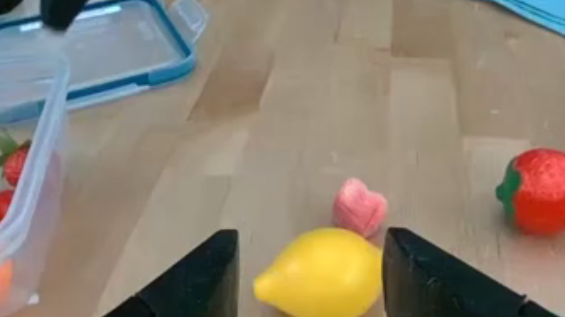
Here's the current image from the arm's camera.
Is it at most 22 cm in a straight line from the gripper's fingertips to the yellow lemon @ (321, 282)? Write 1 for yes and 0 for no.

1

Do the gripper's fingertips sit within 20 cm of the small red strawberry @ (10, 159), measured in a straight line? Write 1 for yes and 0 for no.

0

